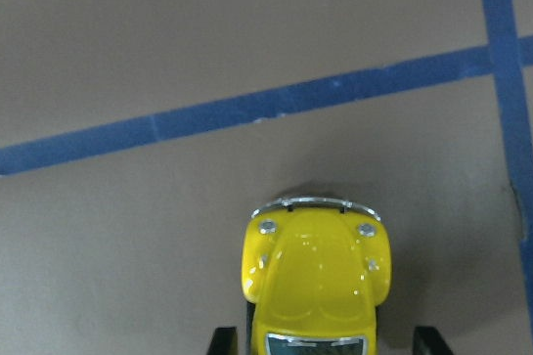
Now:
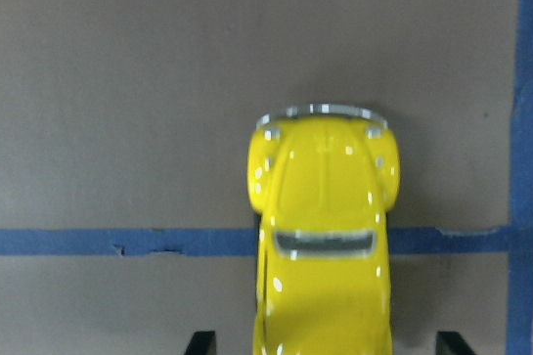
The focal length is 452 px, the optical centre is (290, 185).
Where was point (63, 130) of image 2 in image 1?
out of view
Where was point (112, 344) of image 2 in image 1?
out of view
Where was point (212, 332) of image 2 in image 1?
on the gripper
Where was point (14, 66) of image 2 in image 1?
out of view
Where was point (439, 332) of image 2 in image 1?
on the gripper
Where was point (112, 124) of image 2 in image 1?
out of view
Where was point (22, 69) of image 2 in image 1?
out of view
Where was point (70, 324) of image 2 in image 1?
out of view
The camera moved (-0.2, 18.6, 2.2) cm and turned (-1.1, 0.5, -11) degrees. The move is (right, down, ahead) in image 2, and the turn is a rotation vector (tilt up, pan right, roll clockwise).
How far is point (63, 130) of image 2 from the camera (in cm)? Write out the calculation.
Same point in image 1: out of view, so can't triangulate
Estimated depth ≈ 16.6 cm
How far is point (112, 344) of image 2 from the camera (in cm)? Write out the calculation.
Same point in image 1: out of view, so can't triangulate
Estimated depth ≈ 17.7 cm
